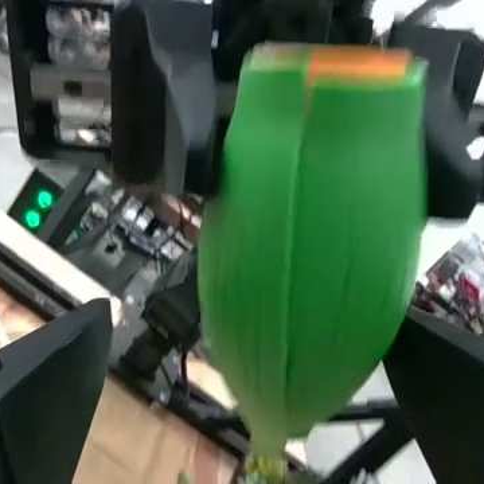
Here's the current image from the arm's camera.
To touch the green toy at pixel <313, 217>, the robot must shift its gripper 0.3 inches right, 1.4 inches up and 1.0 inches back.
